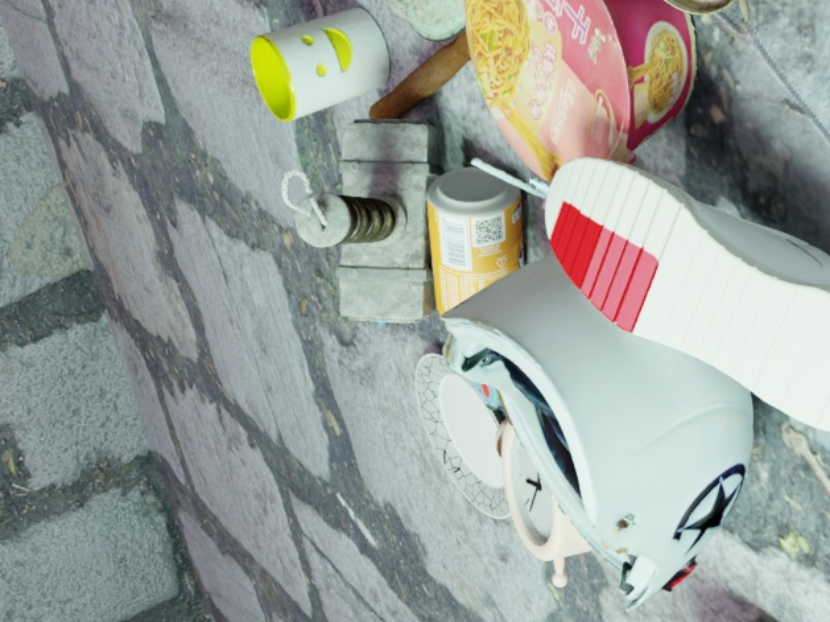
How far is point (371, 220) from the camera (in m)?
0.921
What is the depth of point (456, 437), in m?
1.270
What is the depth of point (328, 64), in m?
1.097
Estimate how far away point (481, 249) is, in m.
1.002
